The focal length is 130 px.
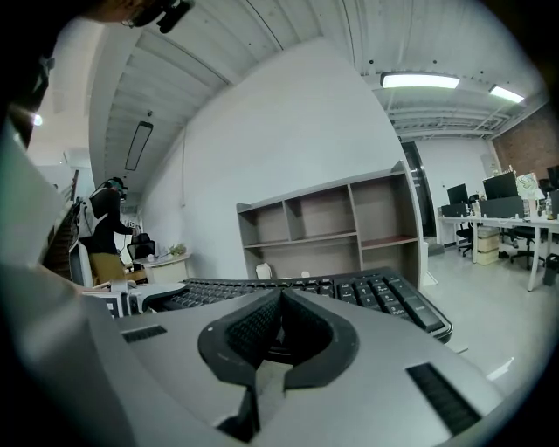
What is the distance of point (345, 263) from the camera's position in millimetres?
637

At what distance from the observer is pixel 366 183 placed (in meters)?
0.527

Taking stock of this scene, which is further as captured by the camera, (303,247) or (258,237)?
(258,237)

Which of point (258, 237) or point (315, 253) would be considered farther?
point (258, 237)

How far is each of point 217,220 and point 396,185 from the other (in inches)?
49.37

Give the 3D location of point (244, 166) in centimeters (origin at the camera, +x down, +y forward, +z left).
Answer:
(-43.2, 93.1, 27.5)

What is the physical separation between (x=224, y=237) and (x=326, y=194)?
855 mm

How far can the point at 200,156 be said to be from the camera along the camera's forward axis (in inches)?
47.88

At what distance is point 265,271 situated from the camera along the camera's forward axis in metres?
0.782

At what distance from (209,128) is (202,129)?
0.575 feet

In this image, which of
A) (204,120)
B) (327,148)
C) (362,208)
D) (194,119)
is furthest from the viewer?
(194,119)

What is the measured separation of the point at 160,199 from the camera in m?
1.836

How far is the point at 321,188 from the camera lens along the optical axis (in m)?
0.555

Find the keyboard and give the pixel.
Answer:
(384, 295)

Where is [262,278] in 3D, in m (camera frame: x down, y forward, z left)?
(0.345, 0.780, 0.118)

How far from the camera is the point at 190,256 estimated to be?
1.330 meters

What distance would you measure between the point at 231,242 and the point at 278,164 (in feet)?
2.228

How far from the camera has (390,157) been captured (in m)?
0.523
